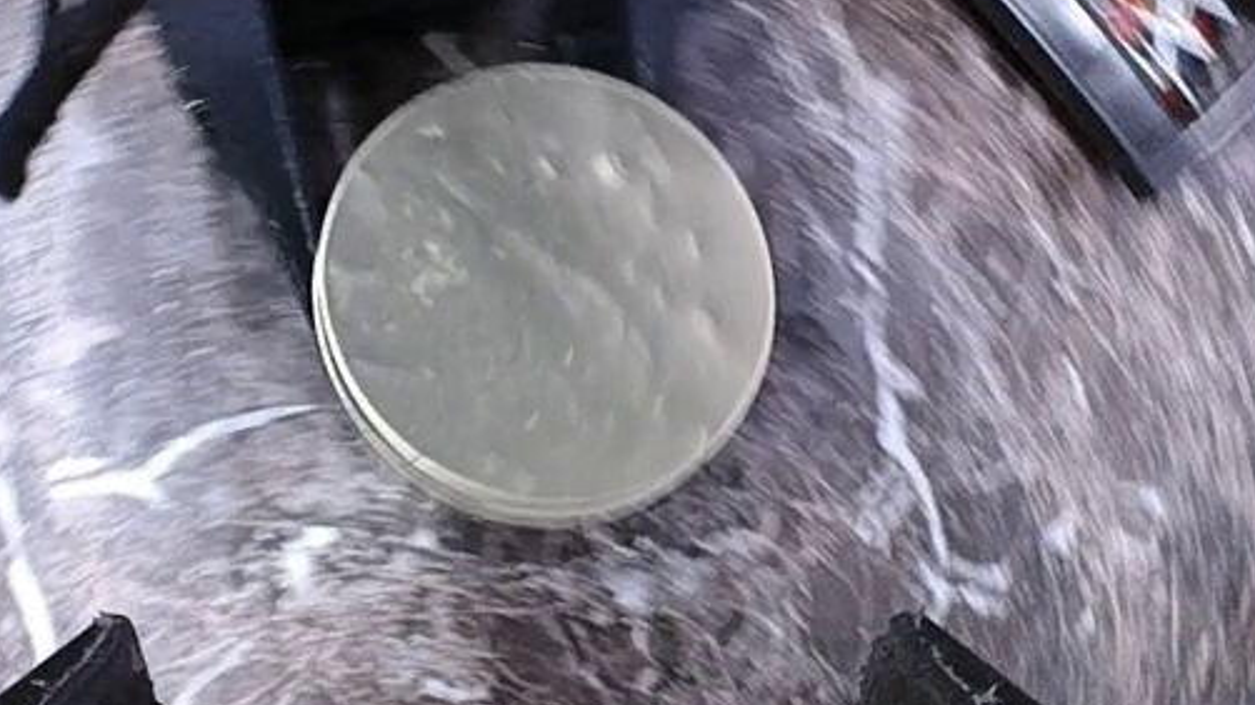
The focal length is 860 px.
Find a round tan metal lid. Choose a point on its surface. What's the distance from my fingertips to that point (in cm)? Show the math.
Where the fingertips would meet: at (509, 676), depth ≈ 9.4 cm
Round tan metal lid: at (543, 278), depth ≈ 14.7 cm
Ahead = object depth - fingertip depth = 14.7 - 9.4 = 5.3 cm
Right of the fingertips ≈ 0.6 cm
Down from the fingertips ≈ -4.6 cm
Straight-line distance = sqrt(ahead^2 + right^2 + down^2) = sqrt(5.3^2 + 0.6^2 + (-4.6)^2) = 7.0 cm
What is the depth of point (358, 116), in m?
0.23
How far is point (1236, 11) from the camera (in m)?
0.26
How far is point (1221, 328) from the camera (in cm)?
24.0
